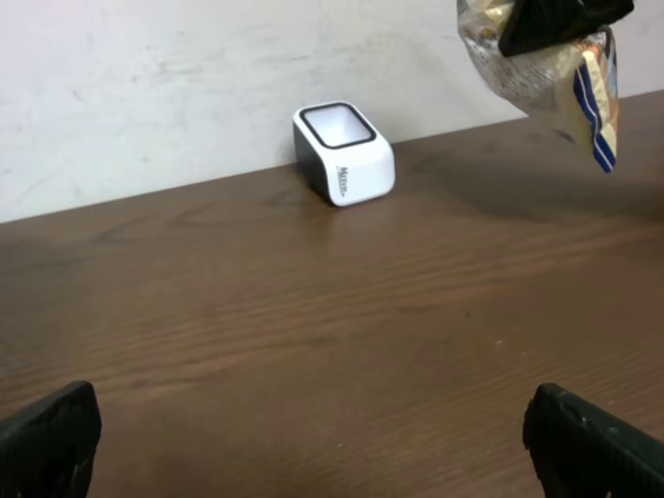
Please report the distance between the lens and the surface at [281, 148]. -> ~61.6 centimeters
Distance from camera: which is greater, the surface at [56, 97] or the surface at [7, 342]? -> the surface at [56, 97]
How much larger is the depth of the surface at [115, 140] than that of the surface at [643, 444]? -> ~45.8 centimeters
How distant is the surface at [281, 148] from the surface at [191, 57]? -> ~16.2 centimeters
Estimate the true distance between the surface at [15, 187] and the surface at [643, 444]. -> ~61.3 centimeters
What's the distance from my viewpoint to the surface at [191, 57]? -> ~51.8 centimeters
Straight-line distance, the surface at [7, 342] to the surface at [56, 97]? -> ~28.2 centimeters
